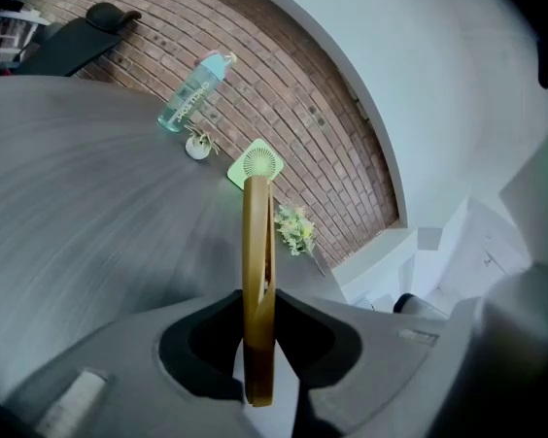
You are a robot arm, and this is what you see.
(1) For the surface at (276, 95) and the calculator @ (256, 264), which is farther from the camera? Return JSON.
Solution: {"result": "surface at (276, 95)"}
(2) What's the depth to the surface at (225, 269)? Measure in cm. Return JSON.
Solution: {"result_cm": 18}
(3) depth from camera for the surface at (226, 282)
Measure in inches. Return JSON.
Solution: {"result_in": 7}
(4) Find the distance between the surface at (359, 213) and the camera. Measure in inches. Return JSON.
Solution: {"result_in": 39}
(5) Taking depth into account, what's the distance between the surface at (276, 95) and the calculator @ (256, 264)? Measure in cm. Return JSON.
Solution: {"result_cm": 73}
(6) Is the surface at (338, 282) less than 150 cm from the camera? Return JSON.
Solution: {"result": true}
